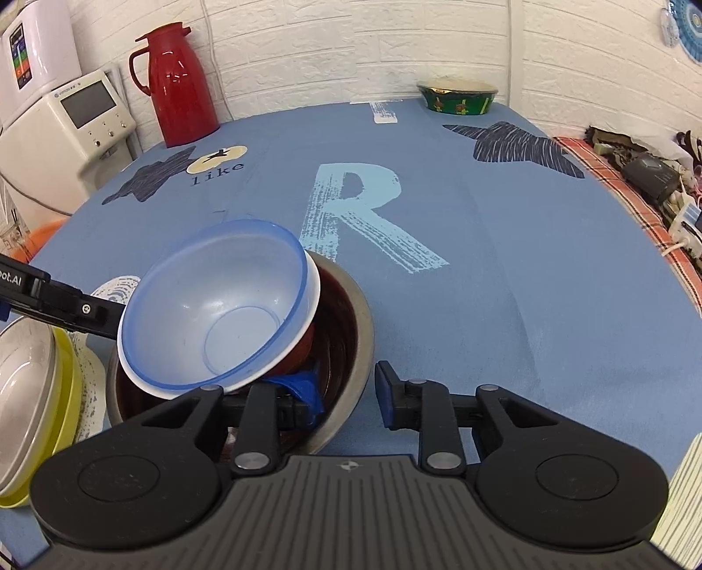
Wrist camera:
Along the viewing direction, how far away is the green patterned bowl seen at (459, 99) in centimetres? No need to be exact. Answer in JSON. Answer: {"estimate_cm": 50}
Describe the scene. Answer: A black gripper is in front of a table with a blue covering printed with a letter R and stars. Several bowls are stacked on the left, with a red jug and a white device behind them. A green bowl sits near the white wall at the back.
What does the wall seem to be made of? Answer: White-painted brick or brick-look panels
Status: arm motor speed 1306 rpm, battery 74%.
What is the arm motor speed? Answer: 1306 rpm
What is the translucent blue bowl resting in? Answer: It is resting in a white-rimmed bowl, above a larger metal bowl.
